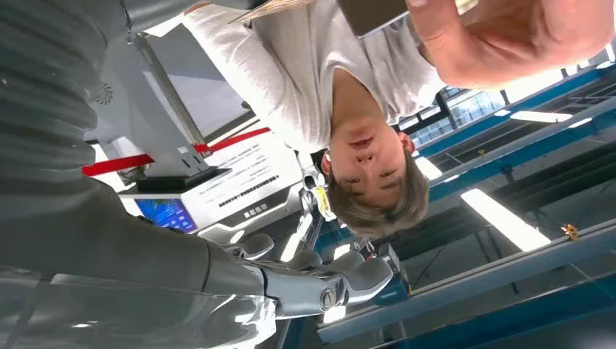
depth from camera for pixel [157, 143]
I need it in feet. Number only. 4.5
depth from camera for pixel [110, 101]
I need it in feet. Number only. 4.3
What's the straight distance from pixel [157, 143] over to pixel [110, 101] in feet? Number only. 0.8
